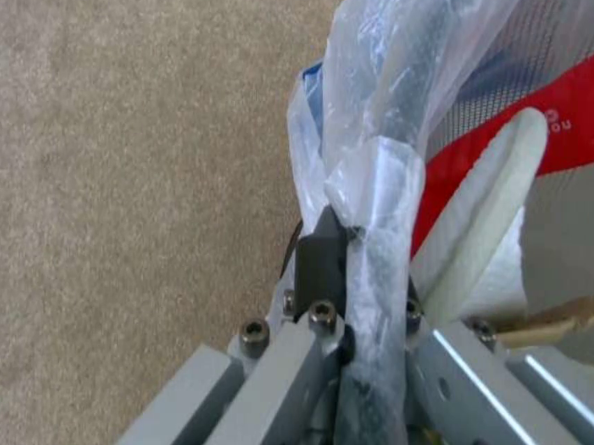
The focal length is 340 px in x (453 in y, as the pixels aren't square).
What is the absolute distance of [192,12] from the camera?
449mm

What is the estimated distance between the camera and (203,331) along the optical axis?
388 mm

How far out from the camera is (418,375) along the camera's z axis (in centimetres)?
9.5

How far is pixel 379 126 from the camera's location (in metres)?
0.117

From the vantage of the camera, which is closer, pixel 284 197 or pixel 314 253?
pixel 314 253

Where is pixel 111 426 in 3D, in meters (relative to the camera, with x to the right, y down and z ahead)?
(-0.193, 0.160, 0.354)

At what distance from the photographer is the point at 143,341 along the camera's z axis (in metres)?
0.377

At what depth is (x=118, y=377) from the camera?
14.39 inches

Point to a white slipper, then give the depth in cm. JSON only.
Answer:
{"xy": [481, 207], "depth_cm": 12.9}

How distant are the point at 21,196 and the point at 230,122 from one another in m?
0.243

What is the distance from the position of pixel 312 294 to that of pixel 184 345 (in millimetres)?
311

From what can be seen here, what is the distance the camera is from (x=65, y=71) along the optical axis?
0.422 metres

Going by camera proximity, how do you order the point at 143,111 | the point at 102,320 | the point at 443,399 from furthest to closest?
the point at 143,111, the point at 102,320, the point at 443,399

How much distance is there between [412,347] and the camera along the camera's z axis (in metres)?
0.101

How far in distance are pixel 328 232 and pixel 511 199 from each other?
0.227 ft

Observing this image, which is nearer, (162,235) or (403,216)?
(403,216)

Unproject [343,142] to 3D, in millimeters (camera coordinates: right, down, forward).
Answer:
(19, -25, 138)

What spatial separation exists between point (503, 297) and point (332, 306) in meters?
0.074

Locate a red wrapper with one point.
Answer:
(589, 121)
